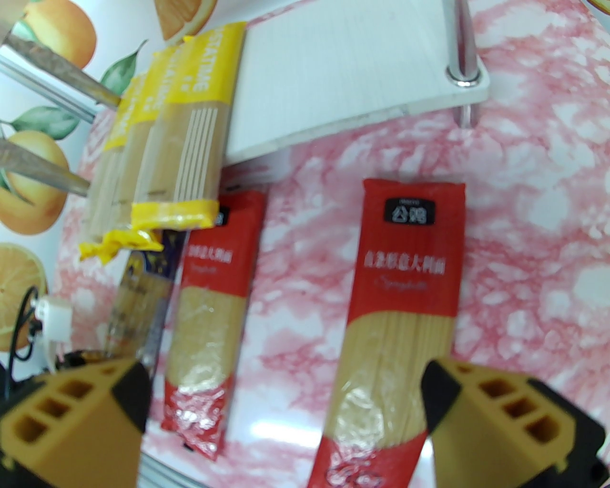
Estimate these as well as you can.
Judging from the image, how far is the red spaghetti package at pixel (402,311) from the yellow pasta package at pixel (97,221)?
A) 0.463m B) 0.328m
B
